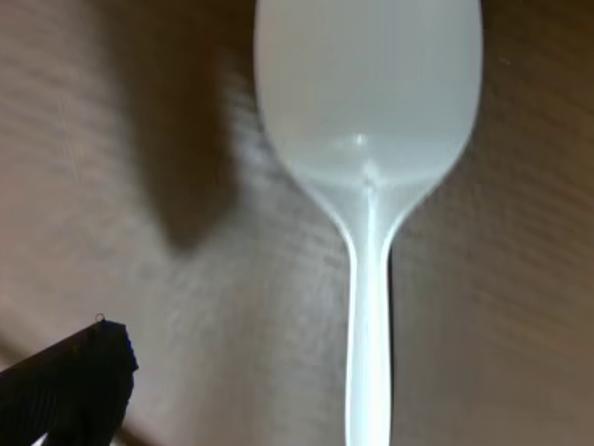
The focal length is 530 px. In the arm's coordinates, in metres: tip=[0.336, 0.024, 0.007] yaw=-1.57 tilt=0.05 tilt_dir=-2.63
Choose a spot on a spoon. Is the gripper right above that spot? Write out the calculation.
Spoon: at (370, 26)
Where the gripper would land: (365, 288)
Gap right in the picture ≈ 0.001 m
Gap up in the picture ≈ 0.055 m
Picture right, in the arm's axes = (cos(yaw), sin(yaw)) = (cos(-1.57), sin(-1.57)) = (0.001, -1.000)
Picture up, in the arm's axes = (-sin(yaw), cos(yaw)) = (1.000, 0.001)
Move = gap right × picture right + gap up × picture up = 0.001 × (0.001, -1.000) + 0.055 × (1.000, 0.001) = (0.055, -0.001) m
Goal = tip + move = (0.336, 0.024) + (0.055, -0.001) = (0.391, 0.023) m
Length of the move = √(0.055² + (-0.001)²) = 0.055 m
Lined up (within 0.02 m)? 0.055 ≥ 0.02, so no
